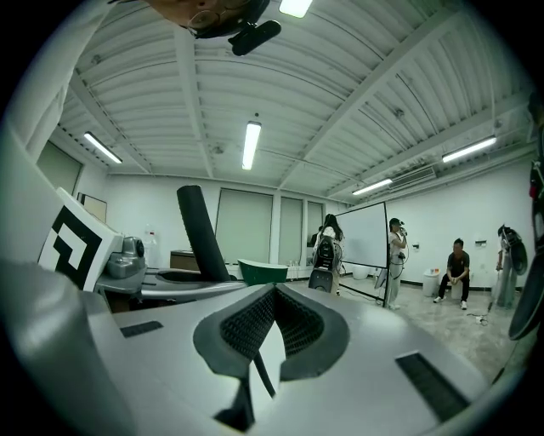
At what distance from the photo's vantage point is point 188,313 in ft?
0.17

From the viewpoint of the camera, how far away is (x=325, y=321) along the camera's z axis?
0.170 feet

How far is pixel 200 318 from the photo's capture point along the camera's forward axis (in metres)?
0.05

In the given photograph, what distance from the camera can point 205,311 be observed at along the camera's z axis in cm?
5.6
